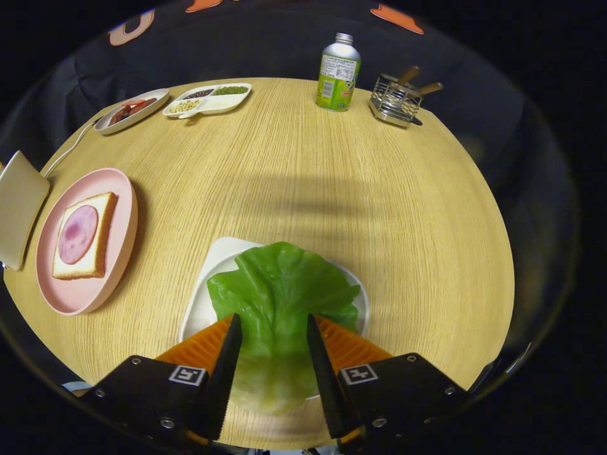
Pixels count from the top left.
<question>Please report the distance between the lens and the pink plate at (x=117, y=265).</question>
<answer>Estimated at 5.0 inches.</answer>
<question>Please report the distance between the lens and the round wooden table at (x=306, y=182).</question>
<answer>Estimated at 8.8 inches.</answer>
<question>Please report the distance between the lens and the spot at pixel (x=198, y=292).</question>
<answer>Estimated at 5.9 inches.</answer>
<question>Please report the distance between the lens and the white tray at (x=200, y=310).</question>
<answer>Estimated at 5.6 inches.</answer>
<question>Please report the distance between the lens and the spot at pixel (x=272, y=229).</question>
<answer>Estimated at 7.6 inches.</answer>
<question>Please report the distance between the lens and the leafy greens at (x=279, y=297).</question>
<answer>Estimated at 5.5 inches.</answer>
